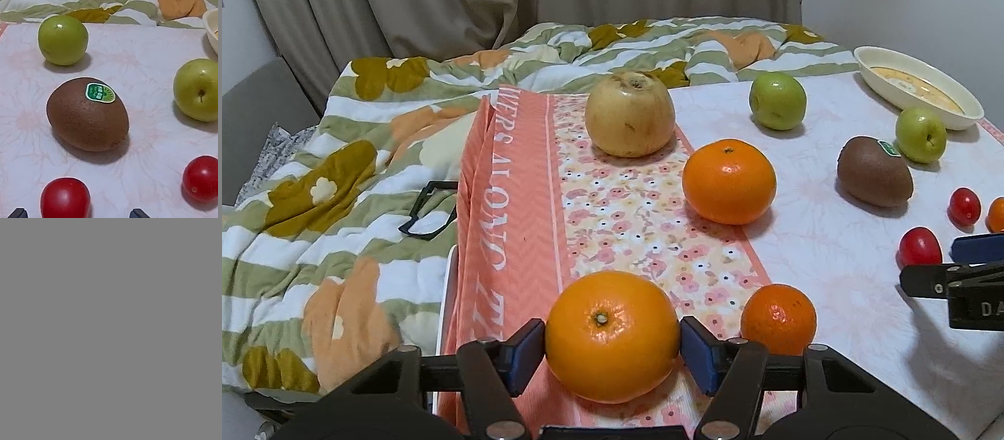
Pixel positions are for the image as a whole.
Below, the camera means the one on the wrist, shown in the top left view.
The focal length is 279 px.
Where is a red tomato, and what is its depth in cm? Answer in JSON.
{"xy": [66, 206], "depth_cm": 15.4}
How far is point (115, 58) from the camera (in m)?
0.29
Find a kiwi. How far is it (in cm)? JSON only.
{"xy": [88, 119], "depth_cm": 18.4}
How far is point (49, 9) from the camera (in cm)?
77.4
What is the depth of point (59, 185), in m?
0.16
